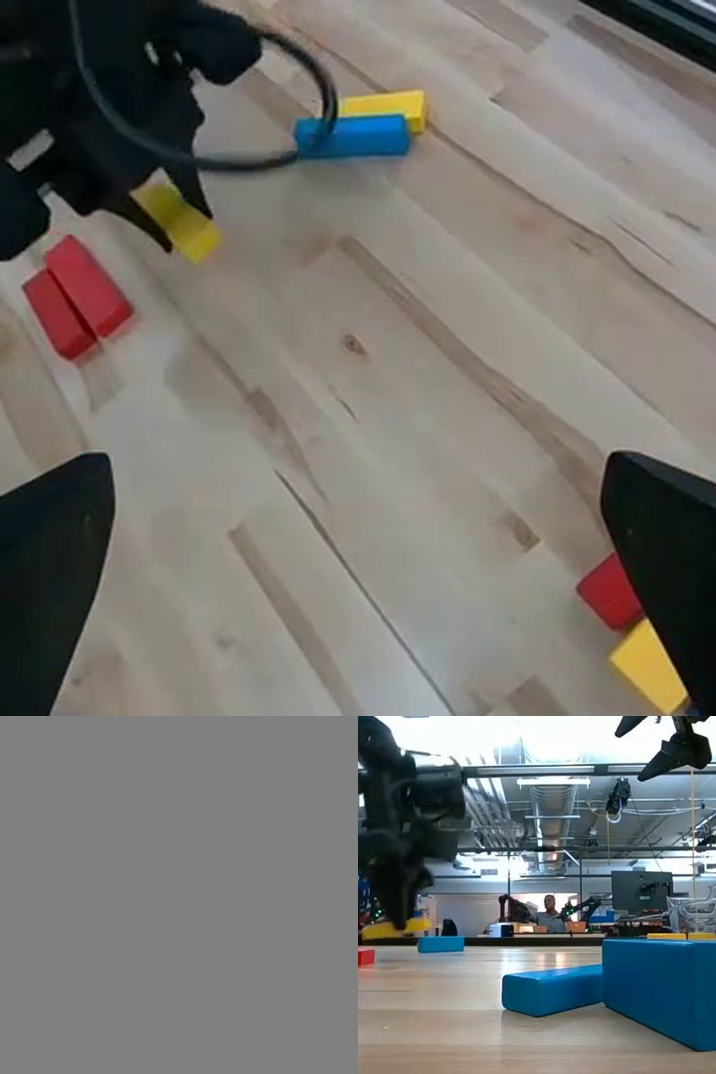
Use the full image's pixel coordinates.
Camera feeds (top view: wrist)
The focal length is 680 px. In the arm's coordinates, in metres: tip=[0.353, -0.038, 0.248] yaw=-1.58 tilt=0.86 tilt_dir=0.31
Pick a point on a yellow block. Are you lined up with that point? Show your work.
Yellow block: pixel (645, 667)
Spot straight below the gripper: (517, 627)
Offset right in the image ~ 0.052 m
Offset up in the image ~ -0.020 m
Image right, in the arm's axes = (cos(yaw), sin(yaw)) = (cos(-1.58), sin(-1.58)) = (-0.009, -1.000)
Image up, in the arm's axes = (-sin(yaw), cos(yaw)) = (1.000, -0.009)
Move = offset right * image right + offset up * image up = 0.052 * (-0.009, -1.000) + (-0.020) * (1.000, -0.009) = (-0.020, -0.052) m
Target = tip + move = (0.353, -0.038) + (-0.020, -0.052) = (0.333, -0.090) m
Length of the move = sqrt((-0.020)**2 + (-0.052)**2) = 0.056 m
Lined up (within 0.02 m)? 0.056 >= 0.02, so no
